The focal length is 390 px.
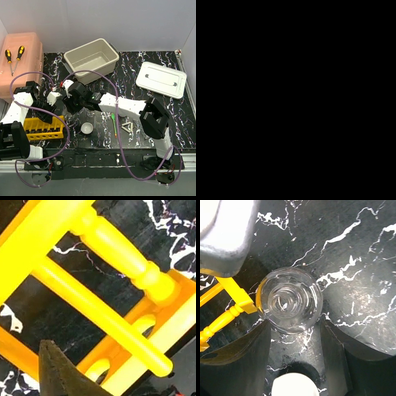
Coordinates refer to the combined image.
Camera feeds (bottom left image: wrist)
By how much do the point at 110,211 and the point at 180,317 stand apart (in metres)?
0.073

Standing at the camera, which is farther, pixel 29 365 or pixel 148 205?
pixel 148 205

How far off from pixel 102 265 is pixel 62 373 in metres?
0.137

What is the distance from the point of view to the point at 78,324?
0.251m

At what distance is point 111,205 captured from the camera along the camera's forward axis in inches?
8.52

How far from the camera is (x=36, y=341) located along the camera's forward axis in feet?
0.798

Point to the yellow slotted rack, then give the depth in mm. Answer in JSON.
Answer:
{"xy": [38, 251], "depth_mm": 131}

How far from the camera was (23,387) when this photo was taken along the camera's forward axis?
0.847 ft

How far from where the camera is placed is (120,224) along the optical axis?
0.226 m

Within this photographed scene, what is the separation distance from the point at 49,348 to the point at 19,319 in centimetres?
10.6

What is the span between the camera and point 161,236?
243mm

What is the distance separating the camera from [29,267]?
5.26 inches

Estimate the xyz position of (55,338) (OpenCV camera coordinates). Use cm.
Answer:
(-2.8, 2.6, 24.8)

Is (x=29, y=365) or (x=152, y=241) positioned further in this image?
(x=152, y=241)

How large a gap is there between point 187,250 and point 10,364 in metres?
0.133

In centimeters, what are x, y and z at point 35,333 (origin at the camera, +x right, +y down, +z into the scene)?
(-4.0, 2.3, 24.2)

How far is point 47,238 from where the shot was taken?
0.129 metres
